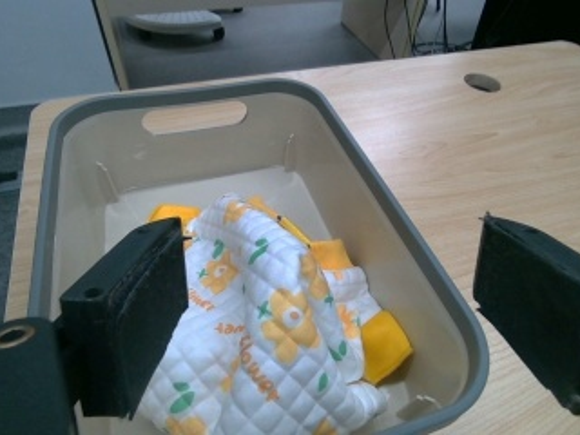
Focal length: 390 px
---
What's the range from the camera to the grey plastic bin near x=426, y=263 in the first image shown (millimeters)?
207 mm
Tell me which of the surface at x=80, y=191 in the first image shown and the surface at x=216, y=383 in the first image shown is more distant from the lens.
the surface at x=80, y=191 in the first image shown
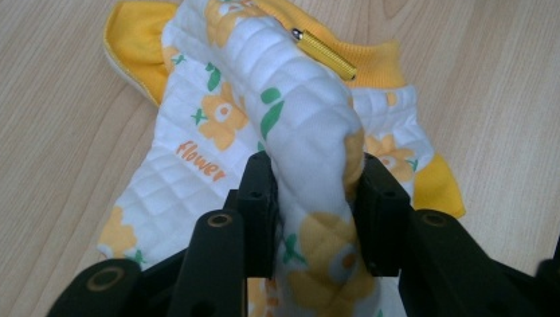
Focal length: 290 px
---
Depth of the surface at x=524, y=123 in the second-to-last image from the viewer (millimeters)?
464 mm
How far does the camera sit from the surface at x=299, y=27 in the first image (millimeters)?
1935 mm
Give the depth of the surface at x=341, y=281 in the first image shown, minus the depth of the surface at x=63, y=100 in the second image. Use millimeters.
84 mm
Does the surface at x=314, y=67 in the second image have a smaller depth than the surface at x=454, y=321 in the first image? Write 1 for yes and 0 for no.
1
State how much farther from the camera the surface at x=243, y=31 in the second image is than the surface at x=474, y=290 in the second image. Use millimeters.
49 mm
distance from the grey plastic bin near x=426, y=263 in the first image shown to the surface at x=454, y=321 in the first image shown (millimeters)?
32 mm
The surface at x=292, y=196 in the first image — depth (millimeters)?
352 mm
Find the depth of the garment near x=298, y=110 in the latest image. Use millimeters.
83 mm
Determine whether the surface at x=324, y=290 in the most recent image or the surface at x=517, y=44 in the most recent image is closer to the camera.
the surface at x=324, y=290 in the most recent image
